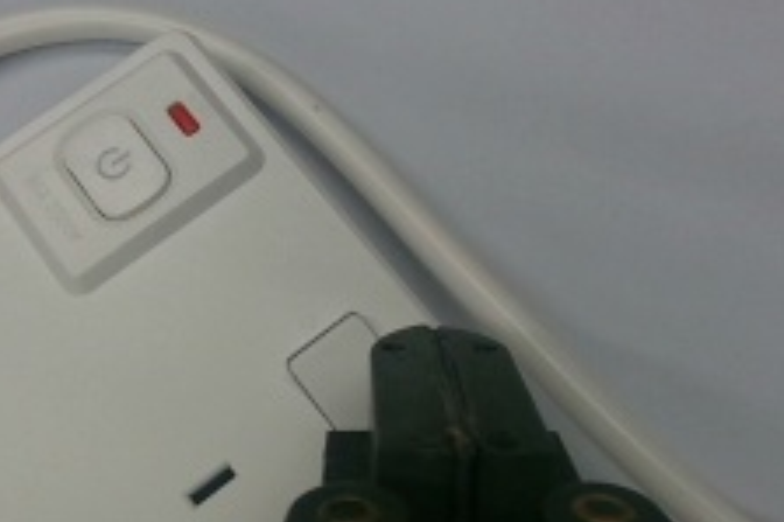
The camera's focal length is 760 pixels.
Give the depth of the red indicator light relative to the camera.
126mm

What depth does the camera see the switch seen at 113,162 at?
124mm

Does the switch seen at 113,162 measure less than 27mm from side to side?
Yes

